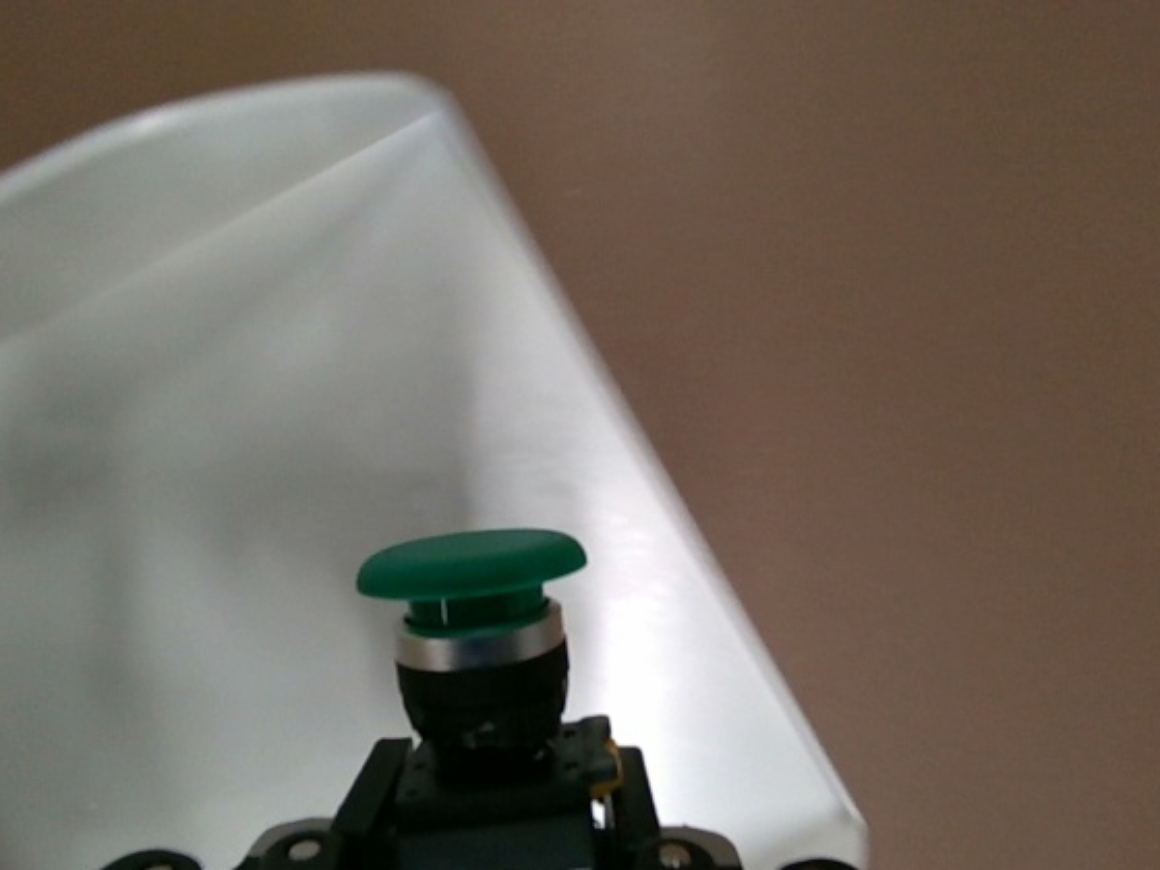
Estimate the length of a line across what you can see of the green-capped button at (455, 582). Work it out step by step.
Real size ~ 3.6 cm
Endpoints: (364, 593), (574, 570)
Size in pixels = sqrt((574 - 364)**2 + (593 - 570)**2) = 211 px
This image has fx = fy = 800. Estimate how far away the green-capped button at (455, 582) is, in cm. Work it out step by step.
Distance from the camera = focal length * real size / size in pixels = 800 * 3.6 / 211 = 13.6 cm
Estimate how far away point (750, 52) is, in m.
0.283
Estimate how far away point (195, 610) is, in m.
0.239
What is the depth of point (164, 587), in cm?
23.8
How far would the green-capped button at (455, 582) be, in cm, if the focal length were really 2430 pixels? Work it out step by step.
Distance from the camera = focal length * real size / size in pixels = 2430 * 3.6 / 211 = 41.5 cm
